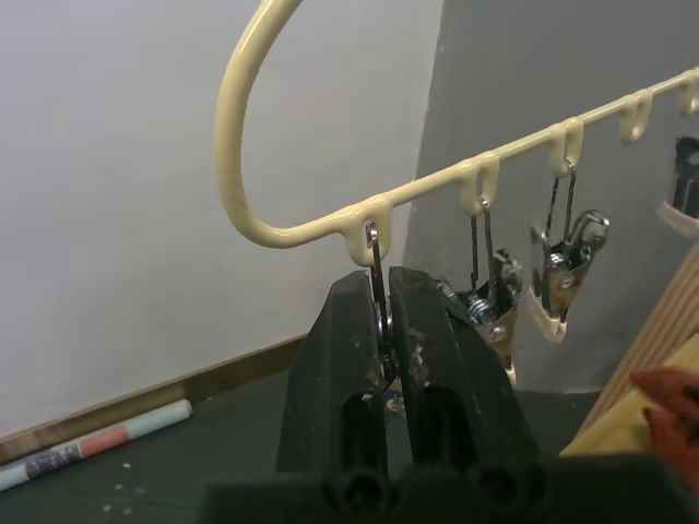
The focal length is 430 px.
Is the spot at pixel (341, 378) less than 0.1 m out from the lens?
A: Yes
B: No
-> A
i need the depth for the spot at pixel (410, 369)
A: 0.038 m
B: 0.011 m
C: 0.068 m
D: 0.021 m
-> C
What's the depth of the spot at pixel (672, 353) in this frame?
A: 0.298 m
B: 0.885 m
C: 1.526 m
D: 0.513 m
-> D
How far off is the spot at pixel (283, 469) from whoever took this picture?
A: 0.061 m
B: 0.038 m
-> A
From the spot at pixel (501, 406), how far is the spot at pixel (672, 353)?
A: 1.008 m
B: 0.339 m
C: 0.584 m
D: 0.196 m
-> C
